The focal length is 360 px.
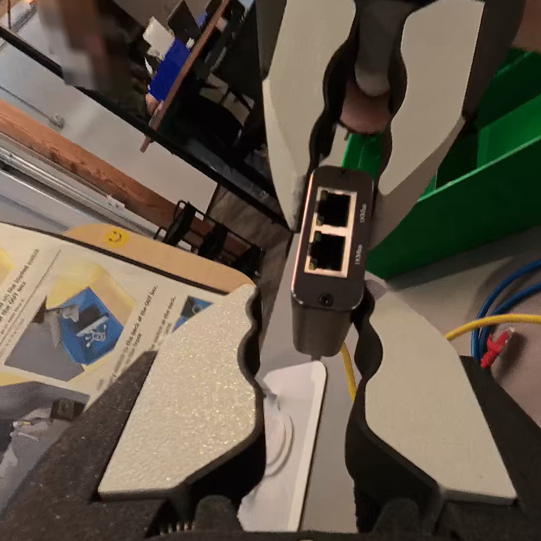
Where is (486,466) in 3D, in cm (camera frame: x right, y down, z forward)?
(4.0, 3.6, 5.8)

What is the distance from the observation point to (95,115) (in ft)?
17.57

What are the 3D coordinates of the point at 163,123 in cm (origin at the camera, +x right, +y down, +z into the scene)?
(-65.4, -91.5, 255.3)

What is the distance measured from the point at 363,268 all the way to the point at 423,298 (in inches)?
12.75

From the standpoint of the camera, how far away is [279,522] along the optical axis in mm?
394

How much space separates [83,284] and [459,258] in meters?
0.41

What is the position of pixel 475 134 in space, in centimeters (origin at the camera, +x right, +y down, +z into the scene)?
(27.0, -17.4, 46.3)

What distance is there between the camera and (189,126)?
259.3cm

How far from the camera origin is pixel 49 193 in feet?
15.02

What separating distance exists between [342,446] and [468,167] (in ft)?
1.22

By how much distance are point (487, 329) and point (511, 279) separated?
5.1 cm

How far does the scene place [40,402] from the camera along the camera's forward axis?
13.64 inches

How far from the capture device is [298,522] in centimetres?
36.9

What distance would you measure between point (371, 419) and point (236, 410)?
0.03 meters

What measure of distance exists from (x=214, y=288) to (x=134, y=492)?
38.3cm

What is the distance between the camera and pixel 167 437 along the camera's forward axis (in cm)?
7.0

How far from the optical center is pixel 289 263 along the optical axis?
749 millimetres

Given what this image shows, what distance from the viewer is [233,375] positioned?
0.277 ft
